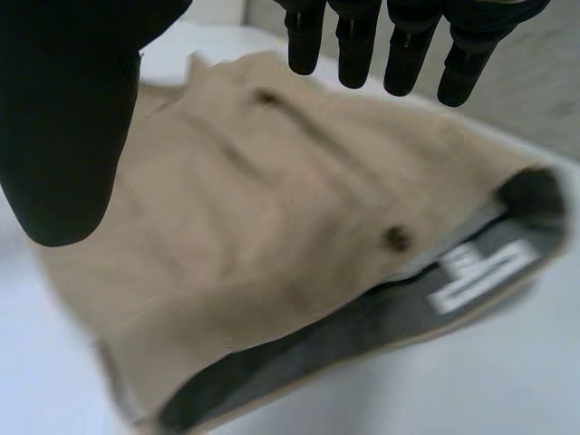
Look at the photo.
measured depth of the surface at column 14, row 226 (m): 0.274
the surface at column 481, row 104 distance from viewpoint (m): 0.675
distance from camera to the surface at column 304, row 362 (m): 0.223
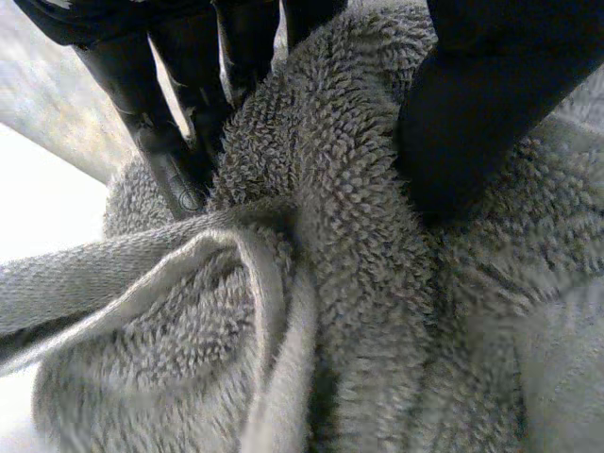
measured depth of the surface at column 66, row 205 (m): 0.392
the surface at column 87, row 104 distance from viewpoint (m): 0.433
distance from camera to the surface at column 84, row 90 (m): 0.429
